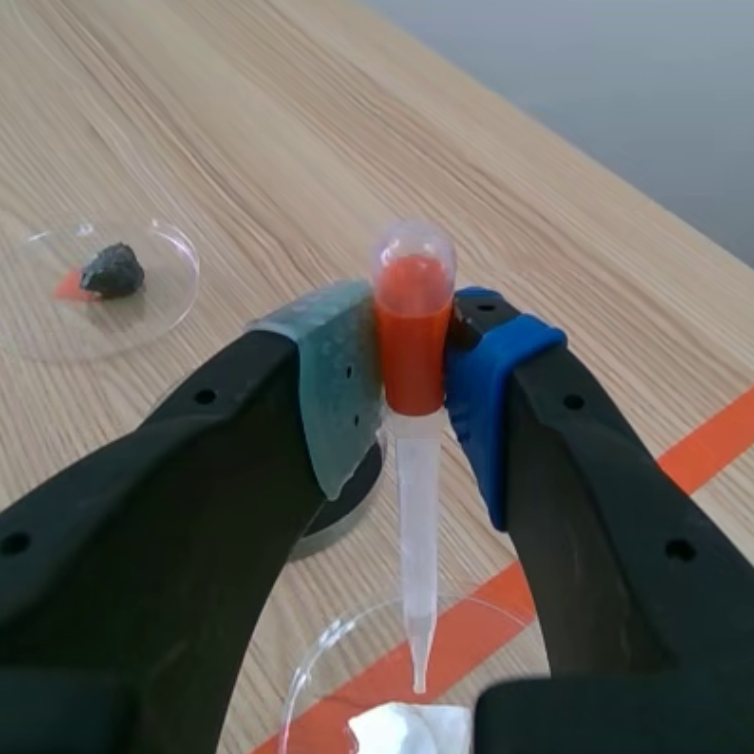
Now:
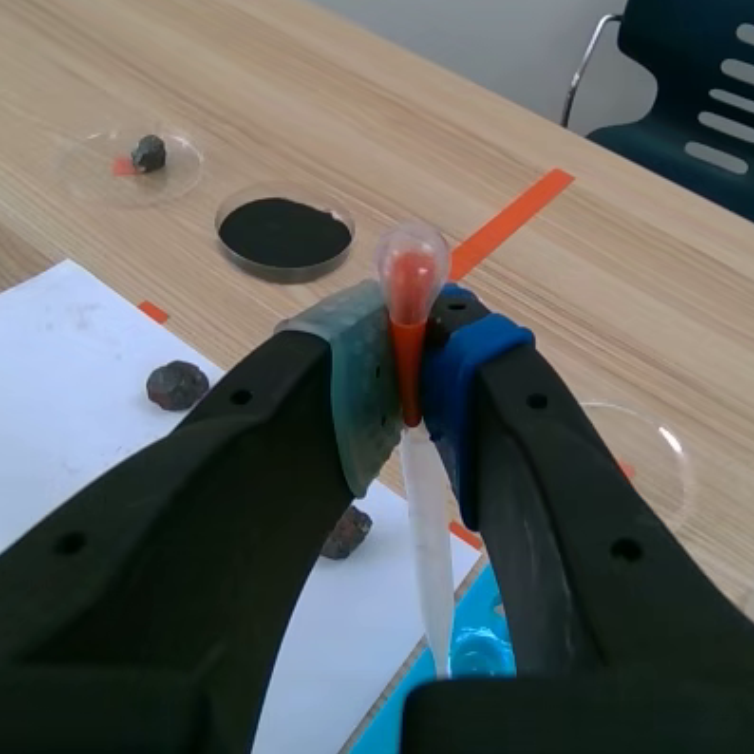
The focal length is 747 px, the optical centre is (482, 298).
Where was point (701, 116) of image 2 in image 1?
out of view
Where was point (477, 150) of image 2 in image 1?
[643, 324]
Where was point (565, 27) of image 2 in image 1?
out of view
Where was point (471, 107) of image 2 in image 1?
[649, 245]
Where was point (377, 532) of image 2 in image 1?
out of view
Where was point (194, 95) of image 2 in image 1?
[239, 181]
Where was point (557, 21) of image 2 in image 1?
out of view
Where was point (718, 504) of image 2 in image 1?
out of view
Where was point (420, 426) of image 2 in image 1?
on the gripper
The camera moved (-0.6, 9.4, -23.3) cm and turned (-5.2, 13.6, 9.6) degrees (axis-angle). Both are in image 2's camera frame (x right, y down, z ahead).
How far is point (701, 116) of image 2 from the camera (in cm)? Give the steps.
In image 1: out of view, so can't triangulate
Depth by eye ≈ 120.8 cm
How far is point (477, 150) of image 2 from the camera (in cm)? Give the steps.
In image 1: (643, 324)
Lens distortion: small
Without the rotation = (643, 324) rotated by (5.2, -13.6, -9.6) degrees = (460, 244)
Shift in y = 244 - 150 = 94 px
Pixels from centre = 244 - 298 = -54 px
Depth = (focal length · move down - pixels from centre · move ahead) / shift = (747 · 9.4 - (-54) · (-23.3)) / 94 = (7021.8 - 1258.2) / 94 = 5763.6 / 94 = 61.3 cm
